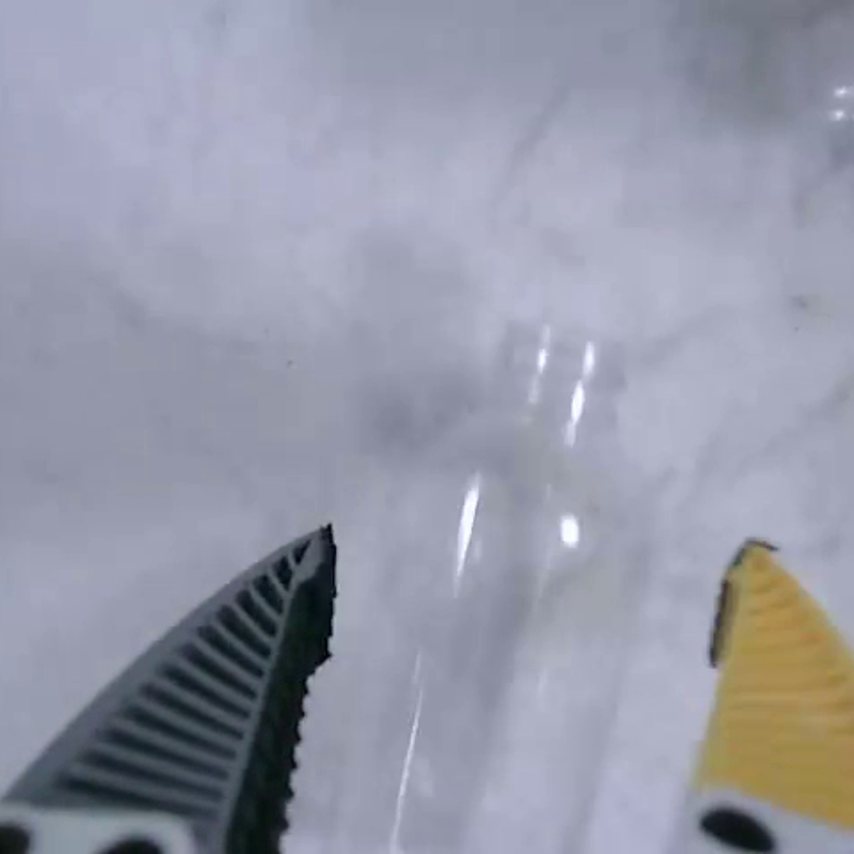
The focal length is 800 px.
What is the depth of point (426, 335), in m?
0.144
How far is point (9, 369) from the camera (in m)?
0.141
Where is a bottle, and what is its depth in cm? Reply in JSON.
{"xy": [513, 570], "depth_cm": 15.2}
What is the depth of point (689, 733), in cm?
15.9
